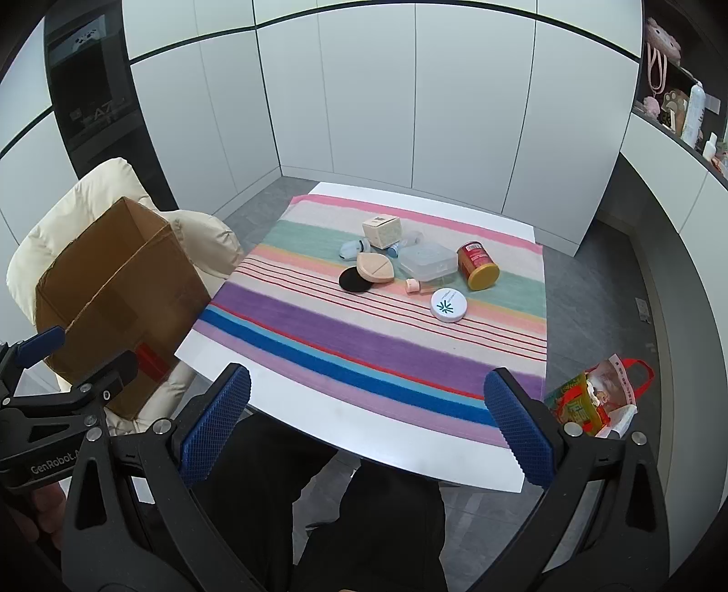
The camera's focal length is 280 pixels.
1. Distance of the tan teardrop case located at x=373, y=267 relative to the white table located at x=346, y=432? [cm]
25.1
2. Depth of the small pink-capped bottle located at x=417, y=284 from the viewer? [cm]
42.6
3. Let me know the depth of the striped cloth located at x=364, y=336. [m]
0.395
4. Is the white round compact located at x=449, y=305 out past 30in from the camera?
no
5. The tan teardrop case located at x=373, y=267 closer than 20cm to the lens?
no
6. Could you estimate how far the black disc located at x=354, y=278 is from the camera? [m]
0.454
